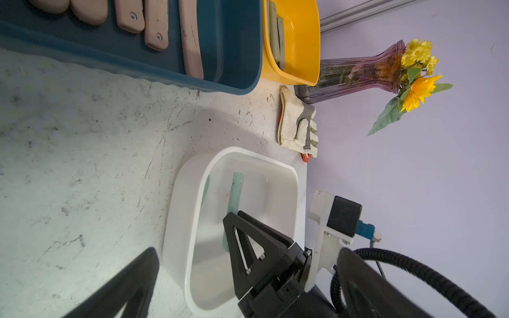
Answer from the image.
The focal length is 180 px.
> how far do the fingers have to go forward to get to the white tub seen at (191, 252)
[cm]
The white tub seen at (191, 252): 4.4 centimetres.
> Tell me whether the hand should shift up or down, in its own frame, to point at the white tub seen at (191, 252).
The gripper should go down.
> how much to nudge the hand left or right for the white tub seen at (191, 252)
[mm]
Best guess: 53 millimetres left.
